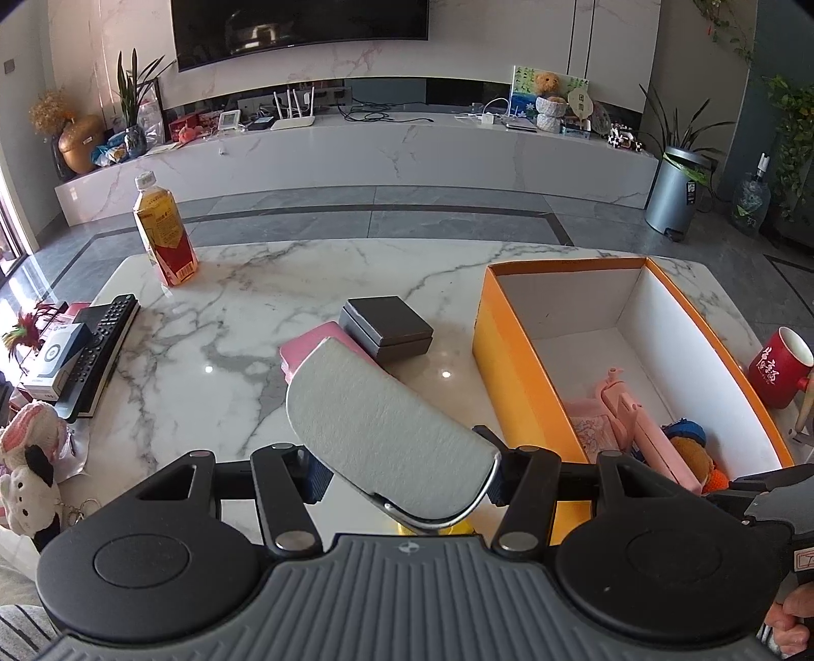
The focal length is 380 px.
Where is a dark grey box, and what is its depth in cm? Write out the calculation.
Location: (387, 324)
Opposite edges: (353, 298), (416, 355)
Size in the image = √((416 - 353)² + (355 - 298)²) = 85 px
Real size ≈ 8.9 cm
Depth = focal length × real size / size in the image = 380 × 8.9 / 85 = 39.8 cm
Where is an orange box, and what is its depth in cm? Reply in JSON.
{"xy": [560, 268], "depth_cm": 35.5}
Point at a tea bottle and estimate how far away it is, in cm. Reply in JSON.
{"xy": [163, 238], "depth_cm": 43.8}
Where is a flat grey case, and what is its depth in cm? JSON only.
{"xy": [382, 432], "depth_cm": 10.4}
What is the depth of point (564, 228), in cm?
141.6
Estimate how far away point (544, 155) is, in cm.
148.4
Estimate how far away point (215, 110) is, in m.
1.49
